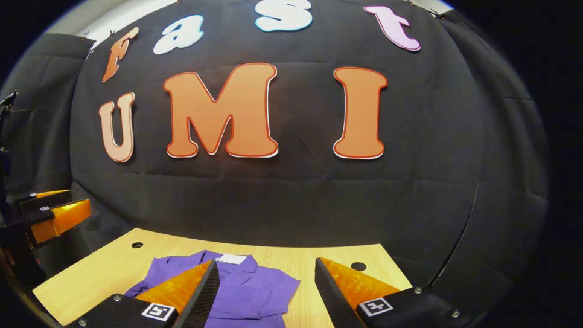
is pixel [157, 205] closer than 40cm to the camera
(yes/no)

no

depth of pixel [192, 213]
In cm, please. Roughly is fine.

Seen from the camera, pixel [192, 213] lies at a depth of 61cm.

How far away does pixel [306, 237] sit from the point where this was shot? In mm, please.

Pixel [306, 237] has a depth from the camera of 646mm.

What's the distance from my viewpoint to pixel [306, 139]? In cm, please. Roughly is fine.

Pixel [306, 139] has a depth from the camera of 54cm.

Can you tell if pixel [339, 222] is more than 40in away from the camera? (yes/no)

no

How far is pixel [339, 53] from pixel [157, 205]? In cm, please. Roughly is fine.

Measured in 3D, the distance from pixel [339, 53] to pixel [157, 205] is 87cm.

